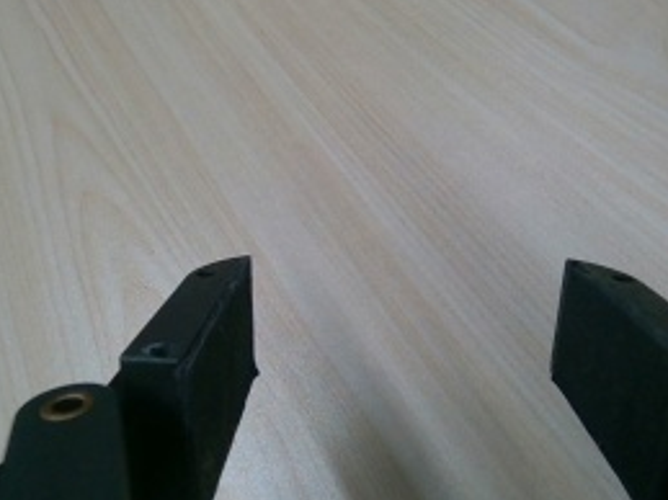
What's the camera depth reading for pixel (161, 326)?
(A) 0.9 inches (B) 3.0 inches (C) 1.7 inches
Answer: (B) 3.0 inches
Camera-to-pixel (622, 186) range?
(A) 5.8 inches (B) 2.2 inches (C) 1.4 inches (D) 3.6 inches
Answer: (A) 5.8 inches
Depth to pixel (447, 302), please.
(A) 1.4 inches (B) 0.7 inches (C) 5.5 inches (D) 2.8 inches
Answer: (C) 5.5 inches
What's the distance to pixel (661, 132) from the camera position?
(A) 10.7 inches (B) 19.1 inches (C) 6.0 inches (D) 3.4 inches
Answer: (C) 6.0 inches
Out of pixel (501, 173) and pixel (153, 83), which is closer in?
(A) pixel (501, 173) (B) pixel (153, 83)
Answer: (A) pixel (501, 173)
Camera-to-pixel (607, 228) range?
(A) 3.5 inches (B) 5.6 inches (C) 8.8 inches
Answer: (B) 5.6 inches
